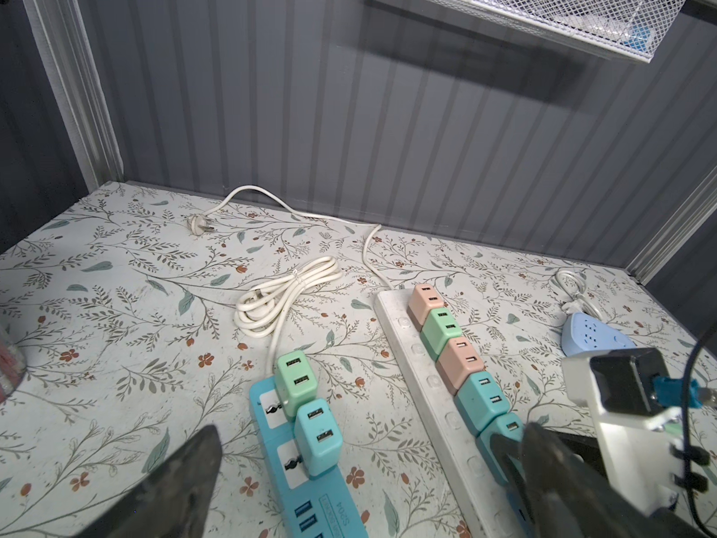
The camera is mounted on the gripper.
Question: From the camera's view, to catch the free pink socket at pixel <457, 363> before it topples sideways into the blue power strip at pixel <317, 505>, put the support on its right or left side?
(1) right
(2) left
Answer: 2

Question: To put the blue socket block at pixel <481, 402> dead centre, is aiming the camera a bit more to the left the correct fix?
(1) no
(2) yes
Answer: 1

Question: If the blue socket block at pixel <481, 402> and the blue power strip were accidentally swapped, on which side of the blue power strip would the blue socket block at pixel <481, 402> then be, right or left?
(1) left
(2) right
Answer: 1

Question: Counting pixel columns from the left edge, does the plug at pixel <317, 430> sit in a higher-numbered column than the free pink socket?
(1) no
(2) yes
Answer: 1

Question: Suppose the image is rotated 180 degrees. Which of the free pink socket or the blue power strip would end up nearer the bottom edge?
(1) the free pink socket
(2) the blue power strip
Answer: 1

